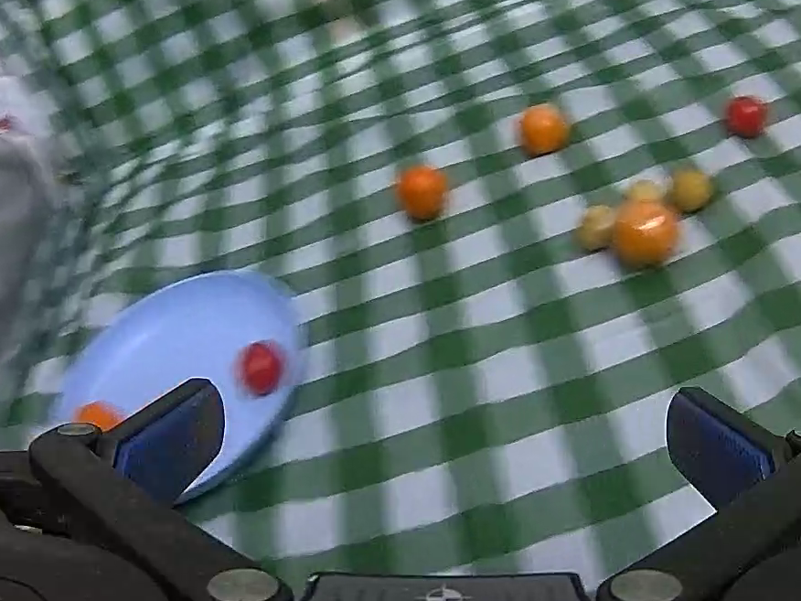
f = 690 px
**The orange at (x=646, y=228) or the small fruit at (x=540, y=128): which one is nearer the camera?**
orange

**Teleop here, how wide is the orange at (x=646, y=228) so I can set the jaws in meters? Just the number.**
0.037

